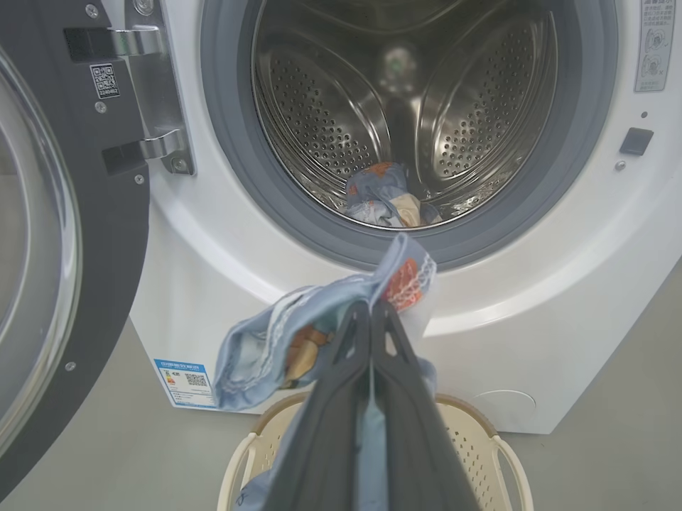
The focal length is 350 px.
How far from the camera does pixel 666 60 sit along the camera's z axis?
22.5 cm

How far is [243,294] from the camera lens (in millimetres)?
384

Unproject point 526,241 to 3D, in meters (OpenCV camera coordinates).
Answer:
(0.184, -0.014, 0.333)

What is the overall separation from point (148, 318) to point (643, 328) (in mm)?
921

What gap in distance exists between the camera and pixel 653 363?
24.60 inches

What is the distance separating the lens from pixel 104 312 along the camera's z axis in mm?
275

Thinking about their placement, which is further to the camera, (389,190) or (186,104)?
(389,190)

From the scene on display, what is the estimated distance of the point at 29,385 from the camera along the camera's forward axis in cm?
24.4

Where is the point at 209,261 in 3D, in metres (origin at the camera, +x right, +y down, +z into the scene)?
(-0.128, 0.006, 0.363)

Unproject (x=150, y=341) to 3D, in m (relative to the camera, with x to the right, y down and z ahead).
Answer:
(-0.229, 0.104, 0.450)

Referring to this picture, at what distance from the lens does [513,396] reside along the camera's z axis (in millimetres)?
457

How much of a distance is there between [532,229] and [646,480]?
1.517 ft

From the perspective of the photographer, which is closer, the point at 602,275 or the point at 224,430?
the point at 602,275

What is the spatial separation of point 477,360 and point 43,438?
40.6 centimetres

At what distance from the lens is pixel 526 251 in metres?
0.34

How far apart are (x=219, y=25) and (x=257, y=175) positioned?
0.386 feet

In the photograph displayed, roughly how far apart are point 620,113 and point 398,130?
363mm

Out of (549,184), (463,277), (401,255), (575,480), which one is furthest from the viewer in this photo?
(575,480)

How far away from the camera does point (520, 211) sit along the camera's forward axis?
314 millimetres

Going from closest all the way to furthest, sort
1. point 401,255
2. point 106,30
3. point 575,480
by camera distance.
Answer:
1. point 401,255
2. point 106,30
3. point 575,480

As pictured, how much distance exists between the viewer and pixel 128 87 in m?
0.25

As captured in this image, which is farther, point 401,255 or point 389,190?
point 389,190

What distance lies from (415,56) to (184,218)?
41.1 centimetres
